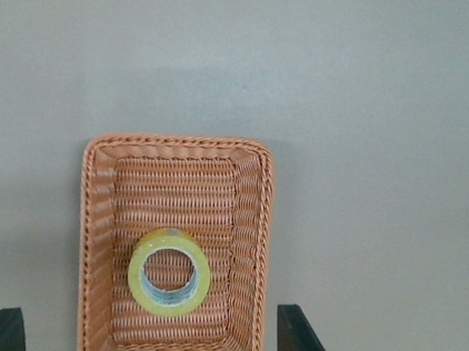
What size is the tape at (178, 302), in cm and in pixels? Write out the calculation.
Physical span ≈ 11.9 cm
Opposite edges: (169, 228), (169, 316)
Span in pixels = 316 − 228 = 88 px
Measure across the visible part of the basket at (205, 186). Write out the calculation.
Physical span ≈ 23.9 cm
Opposite edges: (81, 260), (266, 265)
Span in pixels = √((266 − 81)² + (265 − 260)²) = 185 px
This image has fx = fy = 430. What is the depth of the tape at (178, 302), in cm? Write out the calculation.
Depth = focal length × physical span / span in pixels = 430 × 11.9 / 88 = 58.1 cm
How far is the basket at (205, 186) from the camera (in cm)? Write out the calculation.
Depth = focal length × physical span / span in pixels = 430 × 23.9 / 185 = 55.6 cm
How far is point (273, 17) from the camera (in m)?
0.588
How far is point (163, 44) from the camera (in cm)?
58.5
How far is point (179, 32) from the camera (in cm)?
58.4
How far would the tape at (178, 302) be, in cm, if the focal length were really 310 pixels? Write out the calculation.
Depth = focal length × physical span / span in pixels = 310 × 11.9 / 88 = 41.9 cm
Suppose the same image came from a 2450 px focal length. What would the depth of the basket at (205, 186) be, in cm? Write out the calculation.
Depth = focal length × physical span / span in pixels = 2450 × 23.9 / 185 = 316.5 cm
